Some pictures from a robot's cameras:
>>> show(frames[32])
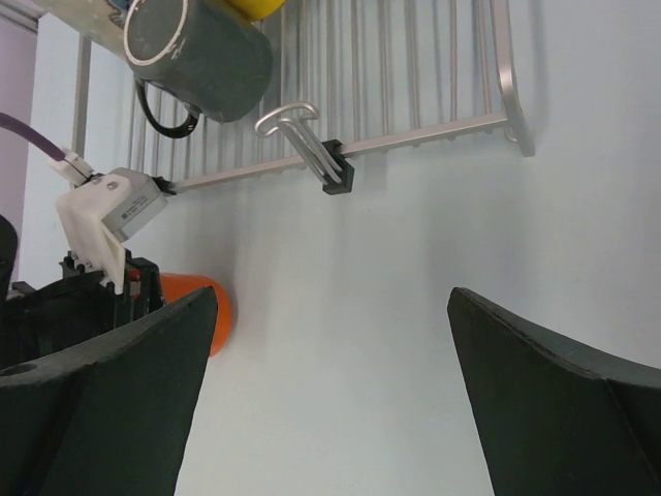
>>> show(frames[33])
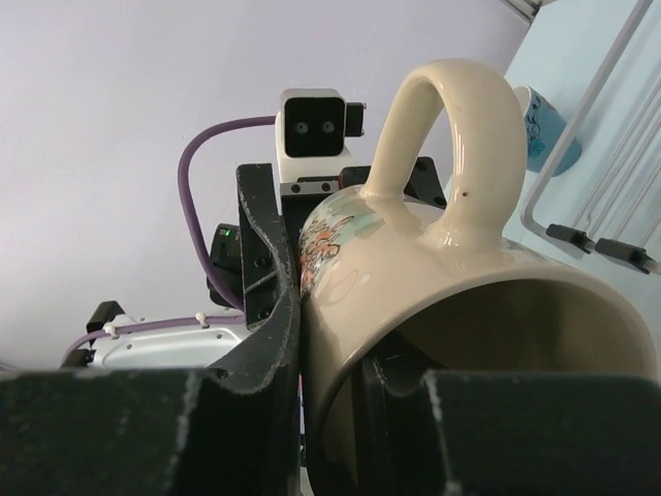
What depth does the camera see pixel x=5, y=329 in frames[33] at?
~69.1cm
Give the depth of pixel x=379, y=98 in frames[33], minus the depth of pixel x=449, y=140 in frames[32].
43.0cm
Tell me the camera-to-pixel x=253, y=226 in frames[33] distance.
~21.8cm
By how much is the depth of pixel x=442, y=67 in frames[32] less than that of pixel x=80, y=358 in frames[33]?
7.4cm
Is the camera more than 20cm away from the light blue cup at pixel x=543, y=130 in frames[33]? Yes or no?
Yes
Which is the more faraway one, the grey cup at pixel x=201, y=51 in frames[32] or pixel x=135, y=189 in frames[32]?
The grey cup at pixel x=201, y=51 in frames[32]
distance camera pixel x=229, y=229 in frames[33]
~32.9cm
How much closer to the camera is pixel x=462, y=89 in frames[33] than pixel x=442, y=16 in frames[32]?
22.7cm
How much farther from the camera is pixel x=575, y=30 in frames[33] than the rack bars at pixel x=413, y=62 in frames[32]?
25.4cm
